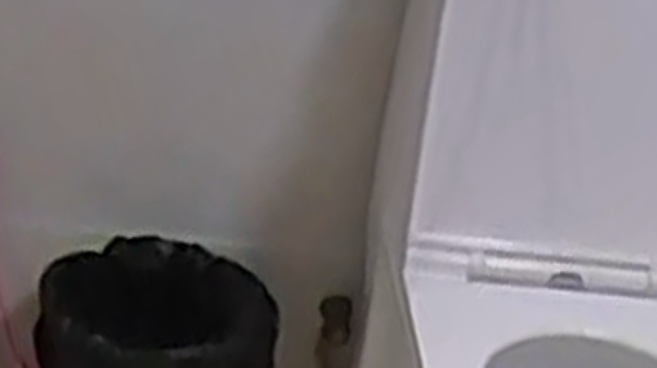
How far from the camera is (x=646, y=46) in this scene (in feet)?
4.982

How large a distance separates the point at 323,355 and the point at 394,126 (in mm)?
319

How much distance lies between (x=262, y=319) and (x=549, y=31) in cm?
50.7

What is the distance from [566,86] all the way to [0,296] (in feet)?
2.576

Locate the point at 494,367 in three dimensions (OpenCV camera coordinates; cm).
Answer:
(16.9, 18.7, 146.5)

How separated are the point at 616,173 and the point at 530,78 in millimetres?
151

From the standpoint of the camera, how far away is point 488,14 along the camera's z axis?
1.448 meters

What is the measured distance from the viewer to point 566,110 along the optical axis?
4.966 ft

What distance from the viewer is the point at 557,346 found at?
150.0 centimetres

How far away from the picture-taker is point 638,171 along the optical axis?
155.3 cm

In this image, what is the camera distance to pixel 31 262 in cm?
184.1

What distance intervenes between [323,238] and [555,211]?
0.504 meters

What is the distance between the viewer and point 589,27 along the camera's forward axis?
1493mm

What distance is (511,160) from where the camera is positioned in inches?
59.42

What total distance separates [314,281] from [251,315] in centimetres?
30.9

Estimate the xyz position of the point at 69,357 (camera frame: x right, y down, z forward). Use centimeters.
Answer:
(-29.2, 19.6, 161.3)

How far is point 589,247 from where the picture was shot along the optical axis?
1.556 metres

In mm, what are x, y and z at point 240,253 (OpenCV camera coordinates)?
(-118, 93, 1920)
